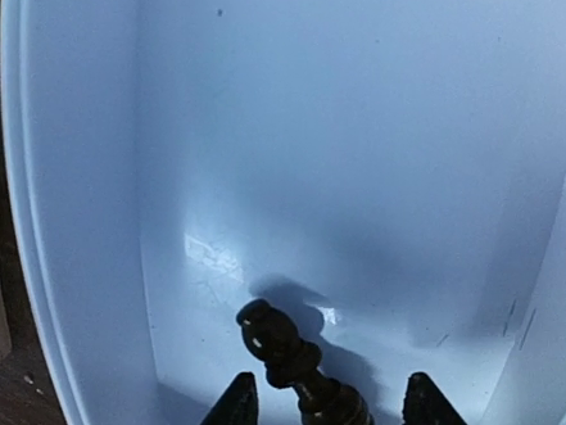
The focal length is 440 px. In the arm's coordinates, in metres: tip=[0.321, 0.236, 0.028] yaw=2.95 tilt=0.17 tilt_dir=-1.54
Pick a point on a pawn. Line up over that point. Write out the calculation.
Pawn: at (336, 419)
Where the gripper would land: (331, 389)
Gap right in the image ~ 0.001 m
Gap up in the image ~ -0.008 m
Image right, in the arm's axes = (cos(yaw), sin(yaw)) = (cos(2.95), sin(2.95)) = (-0.982, 0.190)
Image up, in the arm's axes = (-sin(yaw), cos(yaw)) = (-0.190, -0.982)
Move = gap right * image right + gap up * image up = 0.001 * (-0.982, 0.190) + (-0.008) * (-0.190, -0.982) = (0.001, 0.008) m
Target = tip + move = (0.321, 0.236) + (0.001, 0.008) = (0.322, 0.244) m
Length of the move = sqrt(0.001**2 + 0.008**2) = 0.008 m
Already lined up (within 0.02 m)? 0.008 < 0.02, so yes
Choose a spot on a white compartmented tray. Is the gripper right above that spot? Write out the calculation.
White compartmented tray: at (402, 98)
Where the gripper would land: (331, 389)
Gap right in the image ~ 0.015 m
Gap up in the image ~ 0.066 m
Image right, in the arm's axes = (cos(yaw), sin(yaw)) = (cos(2.95), sin(2.95)) = (-0.982, 0.190)
Image up, in the arm's axes = (-sin(yaw), cos(yaw)) = (-0.190, -0.982)
Move = gap right * image right + gap up * image up = 0.015 * (-0.982, 0.190) + 0.066 * (-0.190, -0.982) = (-0.027, -0.062) m
Target = tip + move = (0.321, 0.236) + (-0.027, -0.062) = (0.294, 0.174) m
Length of the move = sqrt((-0.027)**2 + (-0.062)**2) = 0.068 m
Lined up (within 0.02 m)? 0.068 >= 0.02, so no
